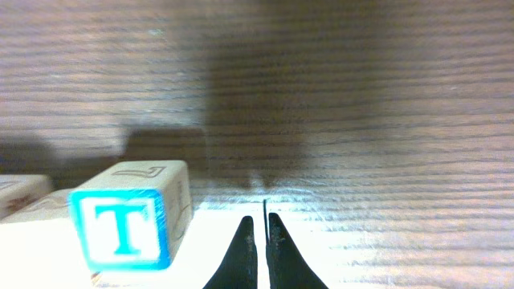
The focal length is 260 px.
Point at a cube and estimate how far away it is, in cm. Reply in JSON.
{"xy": [131, 209], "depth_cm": 8.2}
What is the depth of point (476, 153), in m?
0.107
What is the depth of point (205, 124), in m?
0.106
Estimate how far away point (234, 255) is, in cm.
6.5
